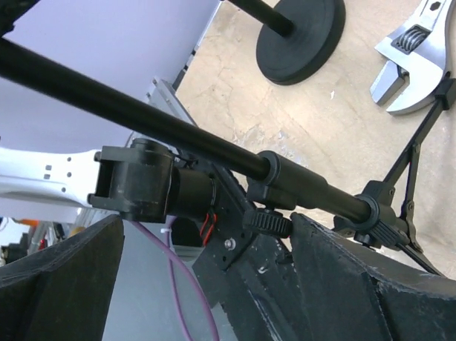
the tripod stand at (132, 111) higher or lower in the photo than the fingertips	Higher.
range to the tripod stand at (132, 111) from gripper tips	7.2 centimeters.
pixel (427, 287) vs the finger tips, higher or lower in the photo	Lower.
